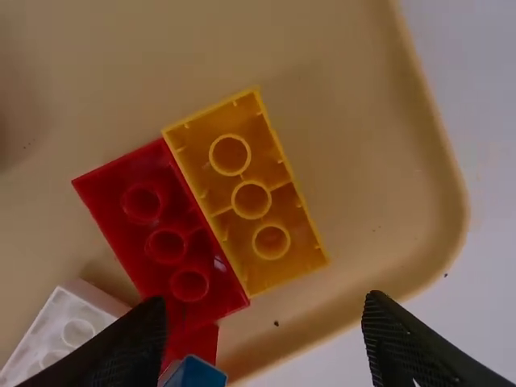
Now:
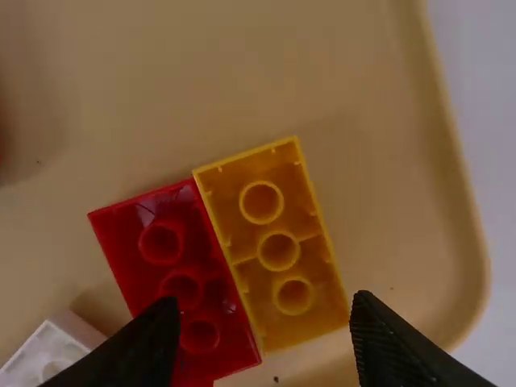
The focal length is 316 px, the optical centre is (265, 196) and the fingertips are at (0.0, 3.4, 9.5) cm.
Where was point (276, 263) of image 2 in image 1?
[251, 212]
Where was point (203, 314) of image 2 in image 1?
[190, 265]
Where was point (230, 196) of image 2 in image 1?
[202, 151]
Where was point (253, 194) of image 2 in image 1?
[222, 148]
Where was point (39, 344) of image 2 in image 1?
[57, 308]
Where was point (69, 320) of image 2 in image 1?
[80, 286]
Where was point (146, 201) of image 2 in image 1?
[124, 164]
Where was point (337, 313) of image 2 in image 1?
[313, 254]
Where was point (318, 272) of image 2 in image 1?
[292, 217]
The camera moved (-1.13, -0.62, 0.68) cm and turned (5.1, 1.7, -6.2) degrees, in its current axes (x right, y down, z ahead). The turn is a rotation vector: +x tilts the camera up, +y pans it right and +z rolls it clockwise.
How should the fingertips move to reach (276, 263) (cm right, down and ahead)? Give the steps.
Match in image 1: (251, 212)
Lens distortion: small
Without the rotation = (251, 212) rotated by (-5.1, -1.7, 6.2) degrees = (238, 238)
Parallax in x = 238 - 276 = -38 px
Pixels from centre = 238 - 265 = -27 px
Depth = (focal length * move right - pixels from centre * move ahead) / parallax = (316 * (-1.13) - (-27) * 0.68) / (-38) = (-357.08 - (-18.36)) / (-38) = -338.72 / (-38) = 8.9 cm
Right of the camera = (x - centre x) * depth / focal length = (276 - 265) * 8.9 / 316 = 0.3 cm
Down from the camera = (y - centre y) * depth / focal length = (263 - 196) * 8.9 / 316 = 1.9 cm
Offset = (right, down, depth) - fingertips = (0.3, 1.9, 8.9) - (0.0, 3.4, 9.5) = (0.3, -1.5, -0.6) cm
Would closing now pinch that exact spot? maybe
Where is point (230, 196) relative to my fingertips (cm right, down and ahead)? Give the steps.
Match in image 1: (202, 151)
Lens distortion: small
Without the rotation = (202, 151) rotated by (-5.1, -1.7, 6.2) degrees = (197, 172)
Parallax in x = 197 - 230 = -33 px
Pixels from centre = 197 - 265 = -68 px
Depth = (focal length * move right - pixels from centre * move ahead) / parallax = (316 * (-1.13) - (-68) * 0.68) / (-33) = (-357.08 - (-46.24)) / (-33) = -310.84 / (-33) = 9.4 cm
Right of the camera = (x - centre x) * depth / focal length = (230 - 265) * 9.4 / 316 = -1.0 cm
Down from the camera = (y - centre y) * depth / focal length = (196 - 196) * 9.4 / 316 = 0.0 cm
Offset = (right, down, depth) - fingertips = (-1.0, 0.0, 9.4) - (0.0, 3.4, 9.5) = (-1.0, -3.4, -0.1) cm
Would closing now pinch that exact spot? no
